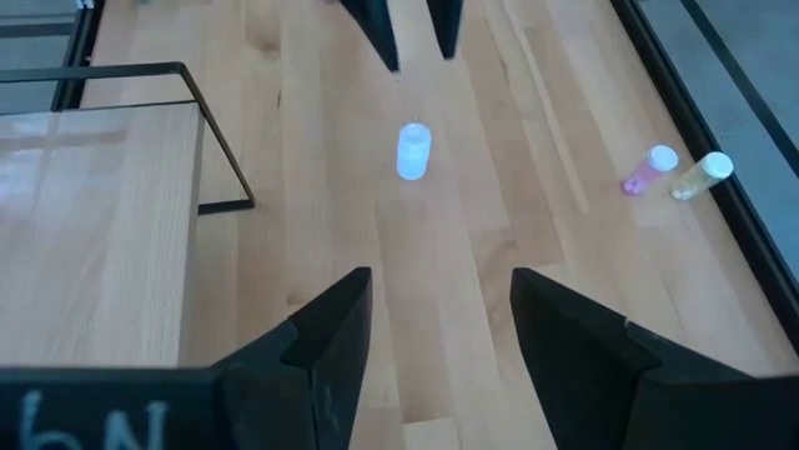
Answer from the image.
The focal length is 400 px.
When shrinking the frame from the left edge only, which survives the crop longest, the pink bottle at (x=662, y=161) or the small white bottle at (x=415, y=143)?
The pink bottle.
Explaining to a person looking back at the camera: is the pink bottle at (x=662, y=161) on their left or right relative to the small white bottle at (x=415, y=143)?
Left.
